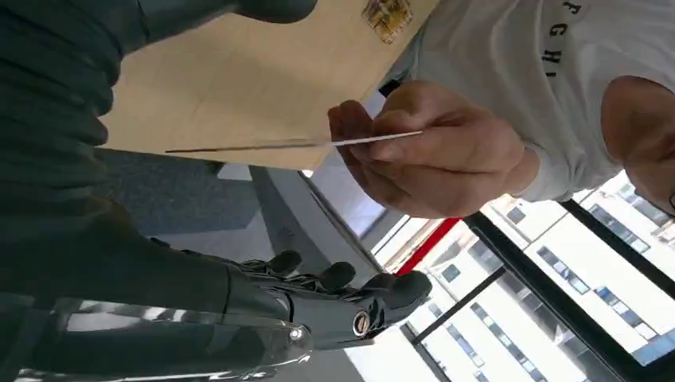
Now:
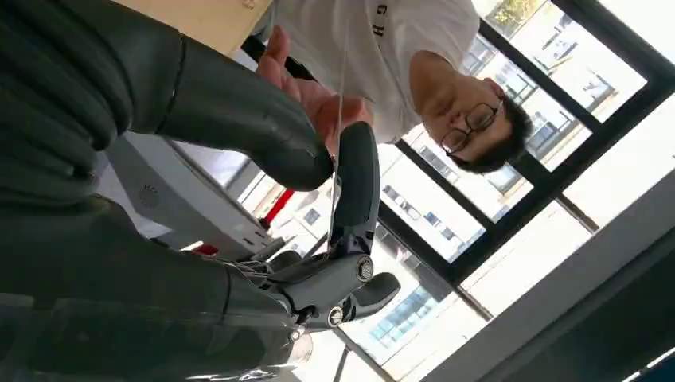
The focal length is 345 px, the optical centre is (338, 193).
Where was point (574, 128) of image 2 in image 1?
out of view
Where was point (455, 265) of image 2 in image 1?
[650, 367]
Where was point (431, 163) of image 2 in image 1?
[606, 224]
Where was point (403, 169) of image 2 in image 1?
[567, 230]
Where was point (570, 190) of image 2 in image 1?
out of view
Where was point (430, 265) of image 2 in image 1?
[605, 358]
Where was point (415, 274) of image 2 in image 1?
[579, 362]
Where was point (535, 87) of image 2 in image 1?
out of view
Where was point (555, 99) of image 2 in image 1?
out of view
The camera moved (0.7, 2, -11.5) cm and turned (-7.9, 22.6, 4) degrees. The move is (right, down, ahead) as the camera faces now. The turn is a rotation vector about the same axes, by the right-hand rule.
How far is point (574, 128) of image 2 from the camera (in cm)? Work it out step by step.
Match in image 1: out of view, so can't triangulate
Estimated depth ≈ 308.3 cm
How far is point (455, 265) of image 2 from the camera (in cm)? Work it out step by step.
Match in image 1: (650, 367)
Lens distortion: small
Corrected for the turn = (650, 367) rotated by (7.9, -22.6, -4) degrees = (459, 269)
Parallax in x = 459 − 455 = 4 px, too small to triangulate
Estimated depth ≈ 354.8 cm
